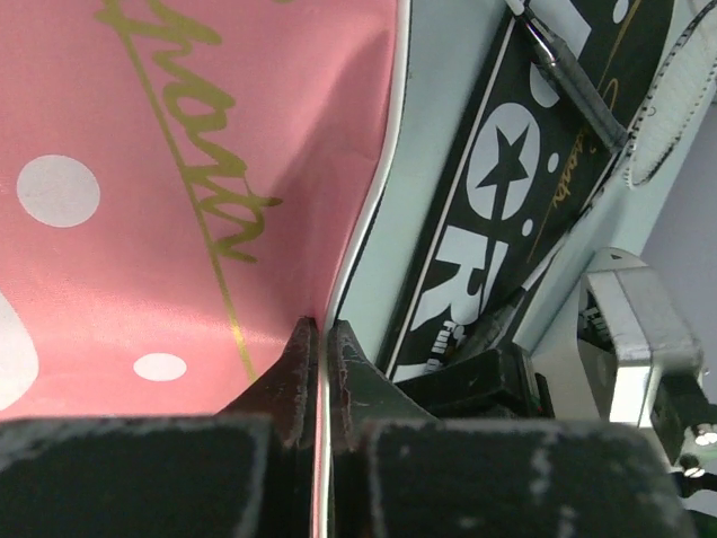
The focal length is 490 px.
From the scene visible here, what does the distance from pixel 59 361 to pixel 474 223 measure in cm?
31.1

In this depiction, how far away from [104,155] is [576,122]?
42.9 cm

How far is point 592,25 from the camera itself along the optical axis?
0.414 m

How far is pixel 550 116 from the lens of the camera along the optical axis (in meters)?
0.423

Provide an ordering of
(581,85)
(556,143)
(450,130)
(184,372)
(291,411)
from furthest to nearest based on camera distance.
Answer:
(556,143)
(581,85)
(450,130)
(184,372)
(291,411)

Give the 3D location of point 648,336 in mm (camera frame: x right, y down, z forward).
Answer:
(87, 20, 149)

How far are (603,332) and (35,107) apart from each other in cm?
19.0

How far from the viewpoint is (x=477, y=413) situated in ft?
0.627

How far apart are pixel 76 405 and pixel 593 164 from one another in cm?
49.5

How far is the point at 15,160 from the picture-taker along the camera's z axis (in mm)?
141

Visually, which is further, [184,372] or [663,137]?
[663,137]

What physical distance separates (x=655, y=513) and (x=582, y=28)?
0.462 meters

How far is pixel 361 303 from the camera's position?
13.93 inches

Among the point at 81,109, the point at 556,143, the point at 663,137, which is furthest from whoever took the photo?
the point at 663,137

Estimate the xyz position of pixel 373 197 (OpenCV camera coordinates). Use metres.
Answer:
(0.004, -0.021, 0.141)

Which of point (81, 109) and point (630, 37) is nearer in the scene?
point (81, 109)

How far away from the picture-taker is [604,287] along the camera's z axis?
0.168 m

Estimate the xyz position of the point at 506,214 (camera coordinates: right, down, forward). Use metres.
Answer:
(0.127, -0.047, 0.424)

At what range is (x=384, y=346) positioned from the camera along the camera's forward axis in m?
0.389

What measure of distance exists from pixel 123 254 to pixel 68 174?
0.102 feet

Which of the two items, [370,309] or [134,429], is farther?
[370,309]

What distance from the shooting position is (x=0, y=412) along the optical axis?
0.520 feet

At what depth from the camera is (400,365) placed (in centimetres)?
39.1
